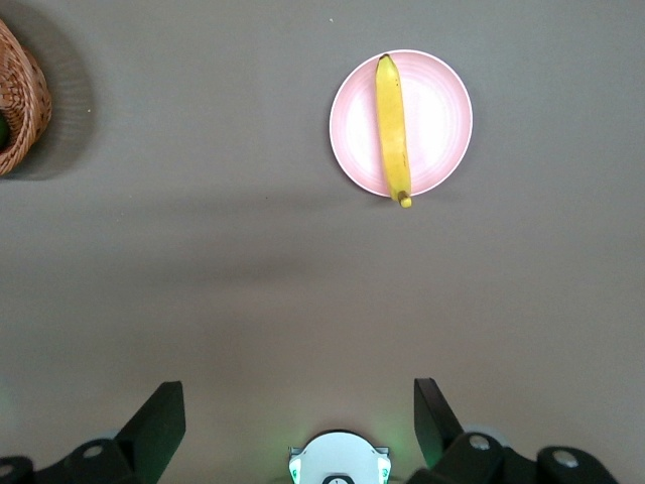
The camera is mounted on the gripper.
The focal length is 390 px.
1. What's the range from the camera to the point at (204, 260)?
Looks like 62.9cm.
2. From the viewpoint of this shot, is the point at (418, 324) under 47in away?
yep
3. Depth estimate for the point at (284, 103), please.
About 55.9cm.
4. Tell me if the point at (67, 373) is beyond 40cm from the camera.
yep
